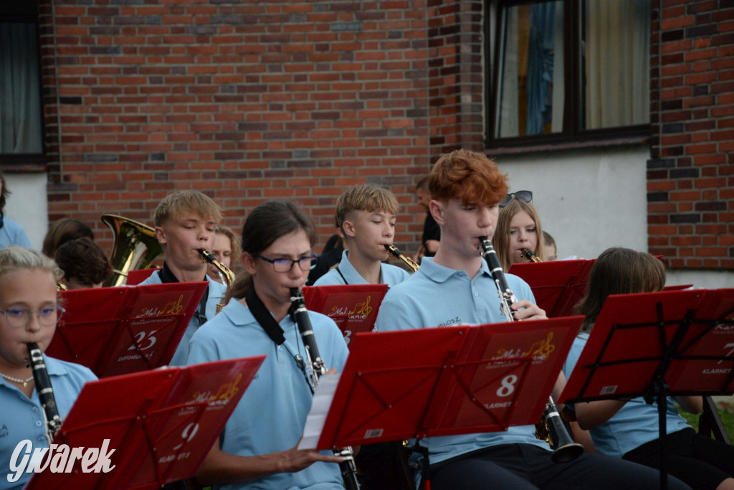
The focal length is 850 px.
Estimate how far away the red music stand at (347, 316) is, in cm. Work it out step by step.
Edges: (303, 290), (387, 290)
Actual size ≈ 39.0 cm
Apparent size = 387 - 303 = 84 px
Depth = focal length × actual size / apparent size = 850 × 39.0 / 84 = 394.6 cm
